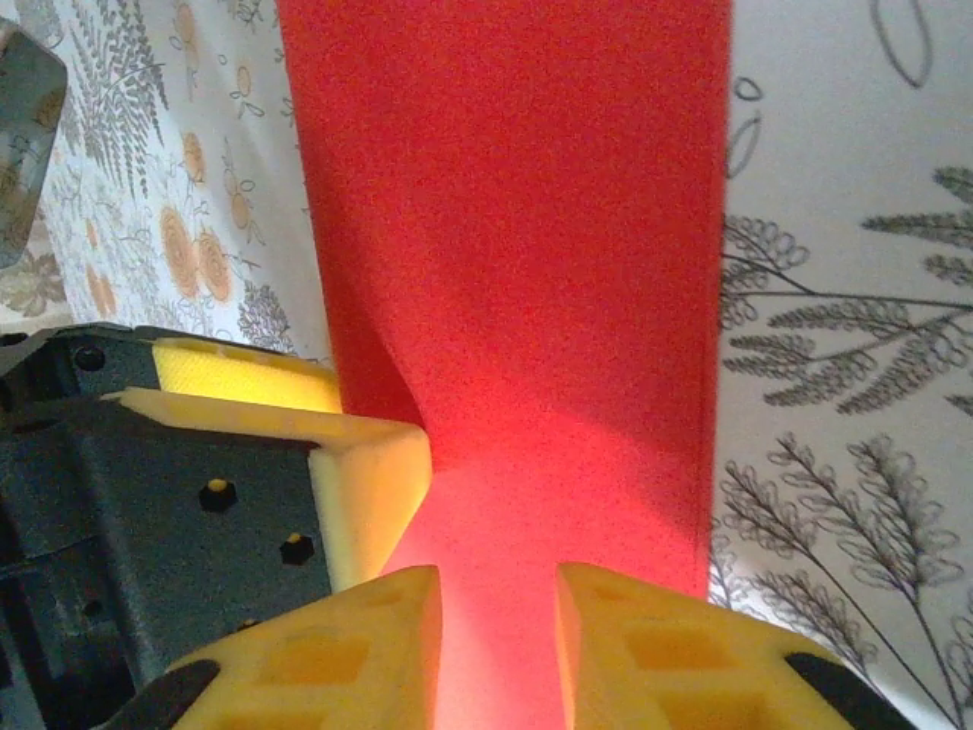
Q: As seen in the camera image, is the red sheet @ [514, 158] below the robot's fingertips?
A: No.
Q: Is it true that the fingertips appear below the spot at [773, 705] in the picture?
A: No.
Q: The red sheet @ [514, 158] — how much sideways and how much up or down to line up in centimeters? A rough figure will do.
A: Just 0 cm to the right and 6 cm up.
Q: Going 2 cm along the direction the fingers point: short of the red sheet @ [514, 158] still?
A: yes
